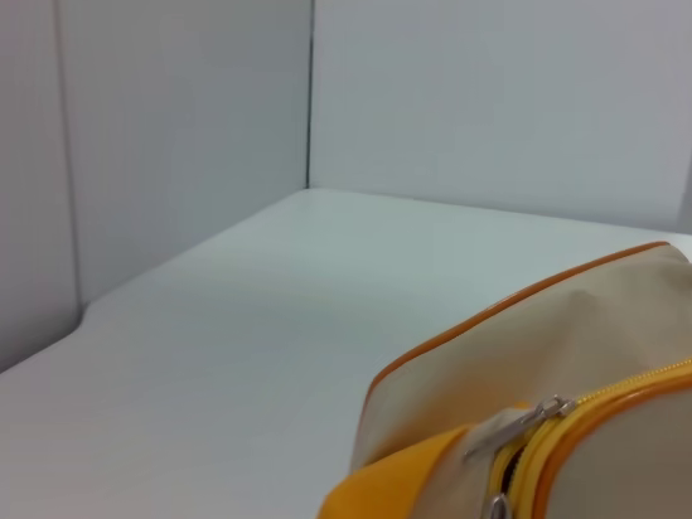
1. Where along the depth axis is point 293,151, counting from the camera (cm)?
Roughly 84.3 cm from the viewpoint.
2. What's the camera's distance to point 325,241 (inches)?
It's roughly 27.5 in from the lens.
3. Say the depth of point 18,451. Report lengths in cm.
Somewhere near 37.2 cm.
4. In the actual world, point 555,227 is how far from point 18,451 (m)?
About 0.551 m, straight-line.
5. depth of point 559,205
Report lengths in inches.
Estimated at 31.8 in.
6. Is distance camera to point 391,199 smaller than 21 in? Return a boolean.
false
